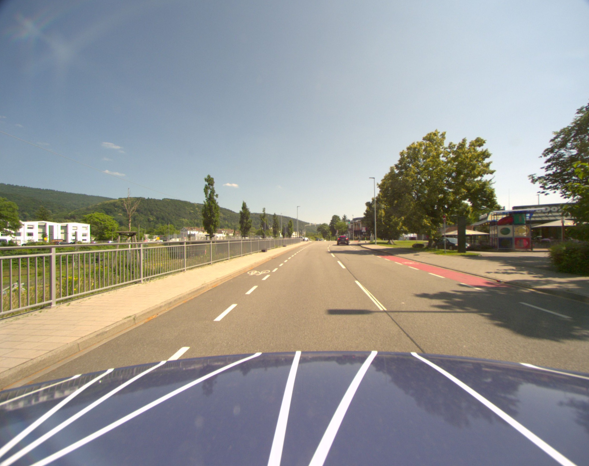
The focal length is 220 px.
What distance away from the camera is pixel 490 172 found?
18.2 metres

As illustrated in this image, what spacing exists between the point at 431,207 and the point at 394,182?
14.9 ft

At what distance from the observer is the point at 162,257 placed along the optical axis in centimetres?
839

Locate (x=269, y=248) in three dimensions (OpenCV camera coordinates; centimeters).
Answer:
(-293, 183, 2610)

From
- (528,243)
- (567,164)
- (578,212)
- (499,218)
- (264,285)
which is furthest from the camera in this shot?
(499,218)

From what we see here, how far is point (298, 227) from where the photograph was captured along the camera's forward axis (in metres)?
56.6

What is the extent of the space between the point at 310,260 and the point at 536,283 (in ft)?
34.8

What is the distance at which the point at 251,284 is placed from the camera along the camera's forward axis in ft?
27.1

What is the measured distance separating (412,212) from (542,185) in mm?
8094

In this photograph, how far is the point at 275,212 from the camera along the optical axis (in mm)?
37261

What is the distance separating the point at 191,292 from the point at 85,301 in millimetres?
2581

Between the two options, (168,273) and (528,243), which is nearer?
(168,273)

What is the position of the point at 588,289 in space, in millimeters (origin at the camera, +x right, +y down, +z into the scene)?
(8055, 1556, 5955)

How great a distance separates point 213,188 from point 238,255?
516 centimetres

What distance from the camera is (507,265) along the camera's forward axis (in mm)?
11261

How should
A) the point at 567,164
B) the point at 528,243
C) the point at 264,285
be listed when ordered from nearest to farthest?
the point at 264,285, the point at 567,164, the point at 528,243

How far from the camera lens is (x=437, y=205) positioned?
1950 cm

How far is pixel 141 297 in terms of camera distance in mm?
6090

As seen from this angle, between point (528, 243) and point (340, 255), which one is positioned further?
point (528, 243)

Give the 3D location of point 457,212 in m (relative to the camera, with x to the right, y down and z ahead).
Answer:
(14.86, -1.83, 20.30)

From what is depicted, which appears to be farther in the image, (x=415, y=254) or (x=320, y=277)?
(x=415, y=254)

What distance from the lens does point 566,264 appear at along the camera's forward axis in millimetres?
7782

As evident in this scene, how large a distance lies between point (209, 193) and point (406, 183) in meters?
16.0
